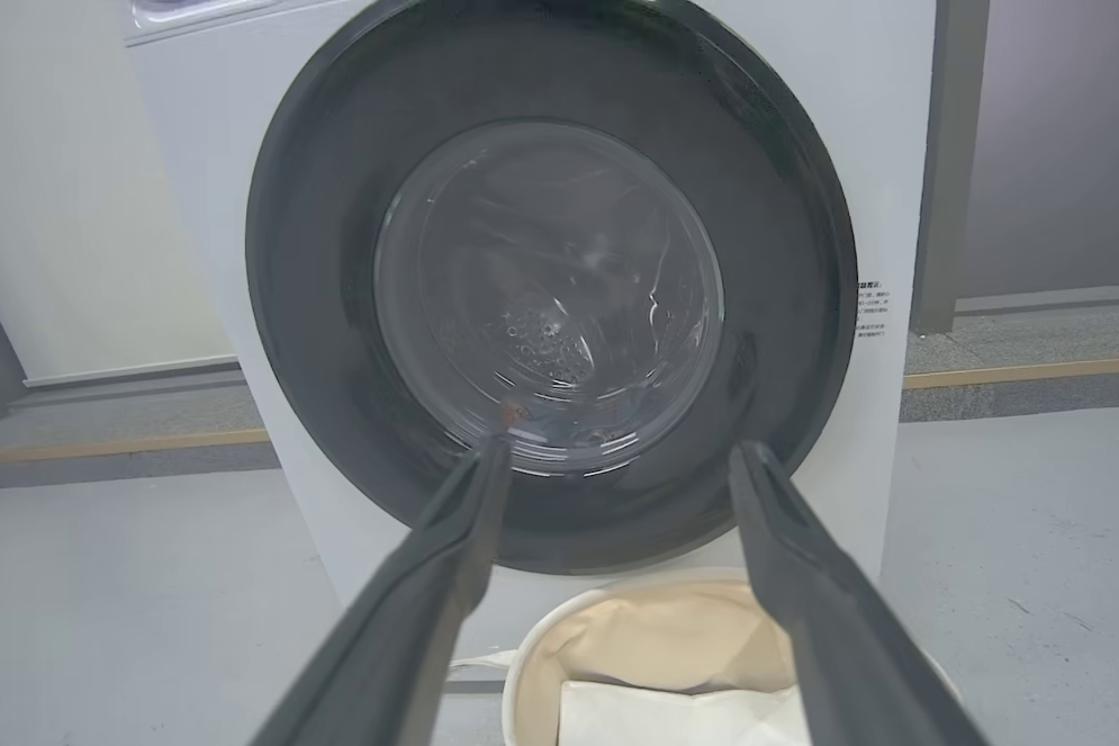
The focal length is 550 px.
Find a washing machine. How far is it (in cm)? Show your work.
Pixel: (549, 206)
Edges: (226, 327), (904, 327)
Apparent size = 904 - 226 = 678 px
True size ≈ 60.2 cm
Depth = focal length × true size / apparent size = 550 × 60.2 / 678 = 48.8 cm
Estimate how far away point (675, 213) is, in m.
0.425
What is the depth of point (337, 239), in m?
0.450
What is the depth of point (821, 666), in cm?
6.9
